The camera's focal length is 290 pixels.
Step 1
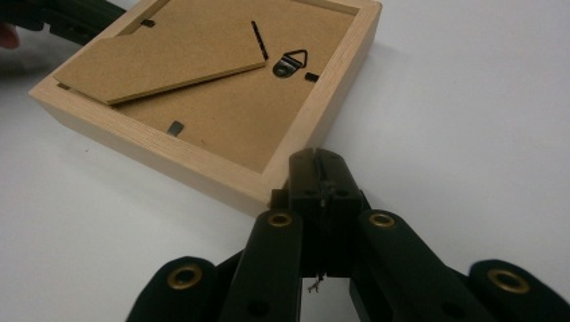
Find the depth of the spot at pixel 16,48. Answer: 19 cm.
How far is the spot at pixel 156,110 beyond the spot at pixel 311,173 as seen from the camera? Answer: 5 cm.
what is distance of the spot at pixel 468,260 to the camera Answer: 11 cm.
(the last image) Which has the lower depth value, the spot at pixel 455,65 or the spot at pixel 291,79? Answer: The spot at pixel 291,79.
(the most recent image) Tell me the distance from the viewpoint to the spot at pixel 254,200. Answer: 9 cm.
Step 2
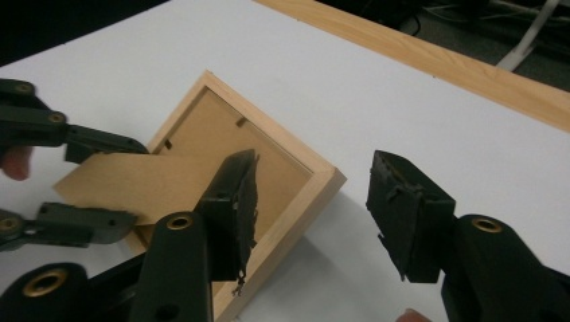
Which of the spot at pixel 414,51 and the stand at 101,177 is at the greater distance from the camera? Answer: The spot at pixel 414,51.
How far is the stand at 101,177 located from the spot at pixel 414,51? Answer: 38 cm.
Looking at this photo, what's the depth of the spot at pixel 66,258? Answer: 21 cm.
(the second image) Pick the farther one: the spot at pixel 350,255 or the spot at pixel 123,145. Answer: The spot at pixel 350,255.
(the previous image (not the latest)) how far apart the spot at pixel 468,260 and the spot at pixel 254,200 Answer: 9 cm.
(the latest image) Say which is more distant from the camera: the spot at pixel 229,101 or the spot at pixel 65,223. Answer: The spot at pixel 229,101.
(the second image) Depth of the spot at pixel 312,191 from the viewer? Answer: 15 cm.
